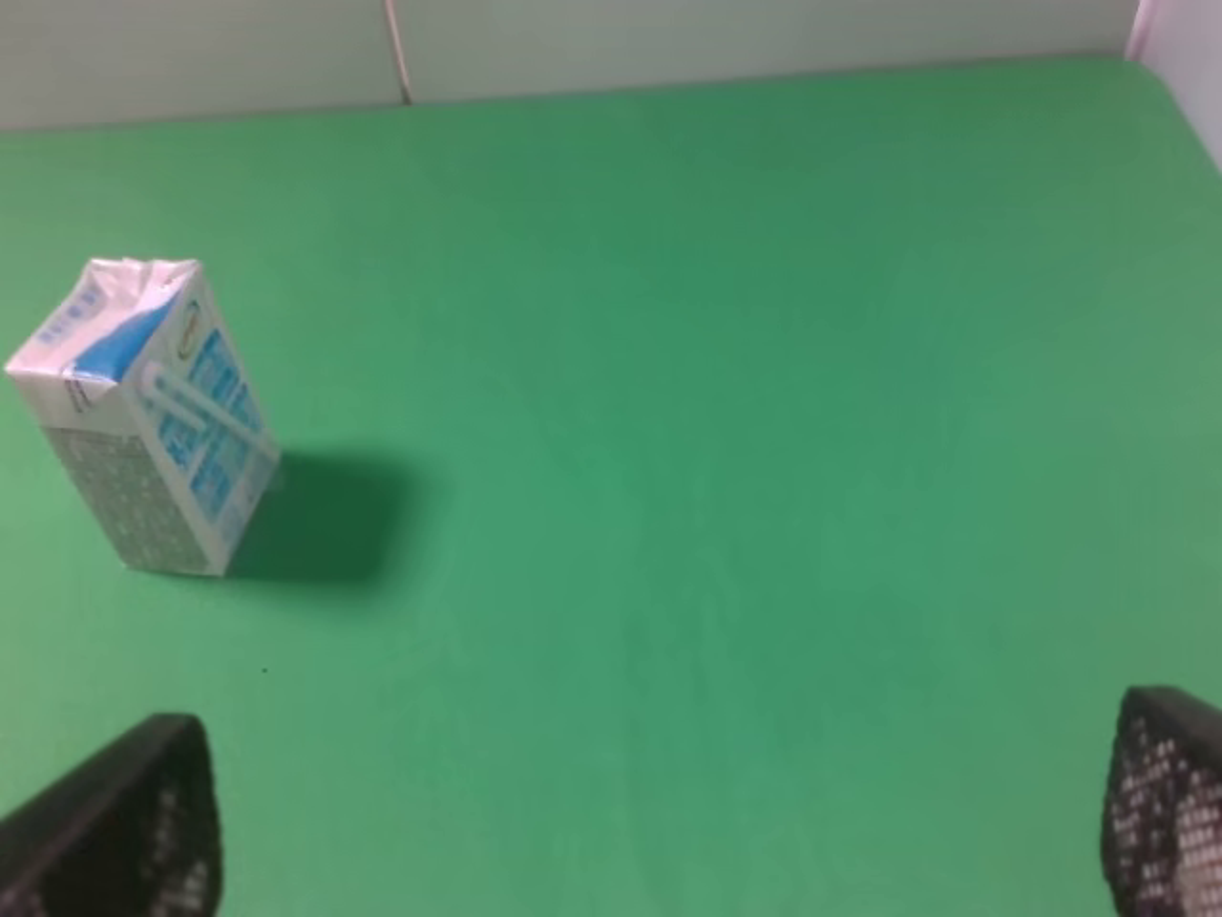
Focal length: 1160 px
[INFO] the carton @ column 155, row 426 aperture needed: 3 inches
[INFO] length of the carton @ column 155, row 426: 4 inches
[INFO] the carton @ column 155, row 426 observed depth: 15 inches
